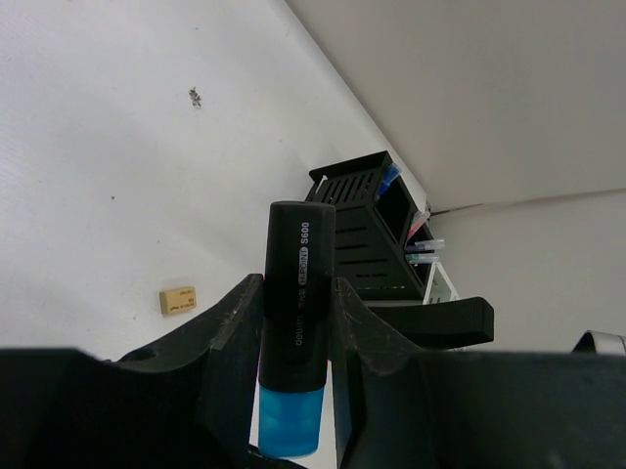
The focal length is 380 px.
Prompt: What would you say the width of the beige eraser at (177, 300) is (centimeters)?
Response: 2

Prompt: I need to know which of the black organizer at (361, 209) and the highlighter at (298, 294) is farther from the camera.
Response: black organizer

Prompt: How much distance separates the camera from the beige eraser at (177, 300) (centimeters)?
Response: 37

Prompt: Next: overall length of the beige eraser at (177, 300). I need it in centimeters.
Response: 3

